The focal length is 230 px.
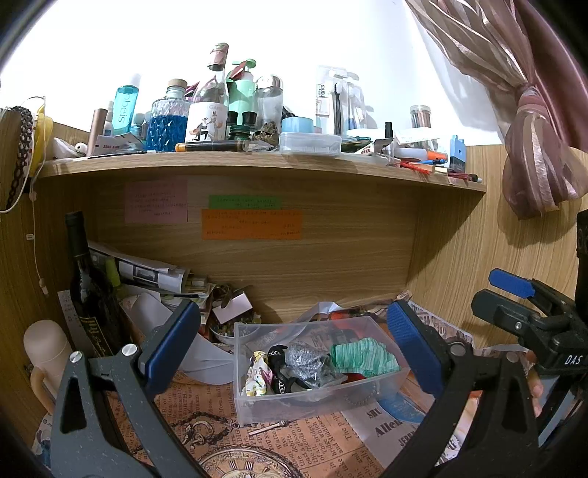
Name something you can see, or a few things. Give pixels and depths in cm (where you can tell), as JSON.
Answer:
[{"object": "clear plastic box", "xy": [257, 402]}, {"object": "shelf", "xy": [257, 165], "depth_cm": 22.4}, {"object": "cream container", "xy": [46, 353]}, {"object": "green cloth", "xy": [363, 359], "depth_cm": 29.1}, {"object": "curtain", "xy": [532, 128]}, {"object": "dark wine bottle", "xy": [86, 290]}]

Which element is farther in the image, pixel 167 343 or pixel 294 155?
pixel 294 155

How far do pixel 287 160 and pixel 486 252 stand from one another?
1.373 feet

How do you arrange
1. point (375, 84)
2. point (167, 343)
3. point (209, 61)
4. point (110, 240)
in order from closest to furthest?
point (167, 343) < point (209, 61) < point (110, 240) < point (375, 84)

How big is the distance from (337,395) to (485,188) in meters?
0.448

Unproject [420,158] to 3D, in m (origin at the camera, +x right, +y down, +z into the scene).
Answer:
(0.210, -0.131, 0.314)

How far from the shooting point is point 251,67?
332 millimetres

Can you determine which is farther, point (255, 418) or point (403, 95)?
point (403, 95)

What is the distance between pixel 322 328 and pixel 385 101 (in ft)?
1.847

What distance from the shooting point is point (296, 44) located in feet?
1.299

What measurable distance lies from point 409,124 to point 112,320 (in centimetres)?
76.7

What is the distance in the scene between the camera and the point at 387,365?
268 millimetres

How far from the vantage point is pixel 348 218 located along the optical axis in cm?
50.3

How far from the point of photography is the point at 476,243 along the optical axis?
35.5 cm

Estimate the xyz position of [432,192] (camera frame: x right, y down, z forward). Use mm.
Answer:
(345, -115, 478)

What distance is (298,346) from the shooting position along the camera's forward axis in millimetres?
287

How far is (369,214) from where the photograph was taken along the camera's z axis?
513mm

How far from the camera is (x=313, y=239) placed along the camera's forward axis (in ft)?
1.623
